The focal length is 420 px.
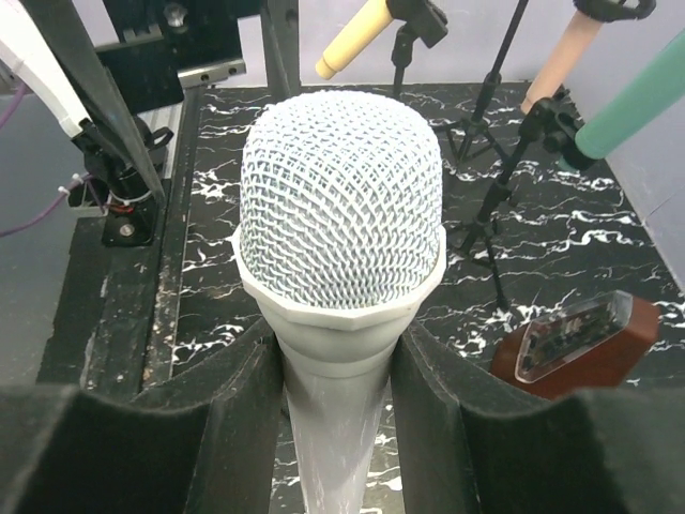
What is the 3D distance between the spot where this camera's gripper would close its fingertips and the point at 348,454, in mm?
48

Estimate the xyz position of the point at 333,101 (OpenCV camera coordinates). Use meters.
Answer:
(-0.002, -0.034, 0.089)

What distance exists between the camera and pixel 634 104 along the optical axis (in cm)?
30.1

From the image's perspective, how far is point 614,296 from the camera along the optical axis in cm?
36.0

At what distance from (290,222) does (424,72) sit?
2.843 feet

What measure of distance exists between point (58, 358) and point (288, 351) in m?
0.522

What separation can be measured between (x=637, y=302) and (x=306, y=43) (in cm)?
68.7

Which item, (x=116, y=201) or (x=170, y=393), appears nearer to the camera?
(x=170, y=393)

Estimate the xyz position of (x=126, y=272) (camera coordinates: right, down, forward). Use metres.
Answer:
(-0.296, 0.015, 0.571)

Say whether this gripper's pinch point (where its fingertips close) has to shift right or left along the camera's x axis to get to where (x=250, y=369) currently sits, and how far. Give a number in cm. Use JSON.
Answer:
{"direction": "left", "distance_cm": 1.8}

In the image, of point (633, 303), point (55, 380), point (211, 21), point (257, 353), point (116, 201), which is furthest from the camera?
point (116, 201)

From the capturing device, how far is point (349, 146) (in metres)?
0.083

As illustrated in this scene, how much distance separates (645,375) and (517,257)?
216 mm

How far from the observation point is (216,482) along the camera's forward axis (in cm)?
6.3

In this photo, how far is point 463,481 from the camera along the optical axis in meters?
0.059

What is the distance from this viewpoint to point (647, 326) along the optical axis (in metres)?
0.341

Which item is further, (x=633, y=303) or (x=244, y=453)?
(x=633, y=303)

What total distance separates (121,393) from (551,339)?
0.486 m

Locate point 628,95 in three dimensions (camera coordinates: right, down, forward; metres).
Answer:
(0.209, -0.121, 0.303)

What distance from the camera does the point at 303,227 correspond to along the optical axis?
84mm

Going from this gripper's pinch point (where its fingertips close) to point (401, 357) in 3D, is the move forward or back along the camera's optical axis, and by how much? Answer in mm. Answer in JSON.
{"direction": "back", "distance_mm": 42}

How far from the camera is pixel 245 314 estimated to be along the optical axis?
54.6 centimetres

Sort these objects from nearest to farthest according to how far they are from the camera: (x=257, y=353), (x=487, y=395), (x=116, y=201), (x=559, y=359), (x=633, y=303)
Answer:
(x=487, y=395) < (x=257, y=353) < (x=633, y=303) < (x=559, y=359) < (x=116, y=201)

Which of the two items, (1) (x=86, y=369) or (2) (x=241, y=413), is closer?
(2) (x=241, y=413)

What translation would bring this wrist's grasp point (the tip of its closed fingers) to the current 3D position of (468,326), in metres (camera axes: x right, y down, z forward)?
(0.166, 0.065, 0.402)

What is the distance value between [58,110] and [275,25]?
0.389 m

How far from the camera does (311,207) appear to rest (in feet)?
0.271
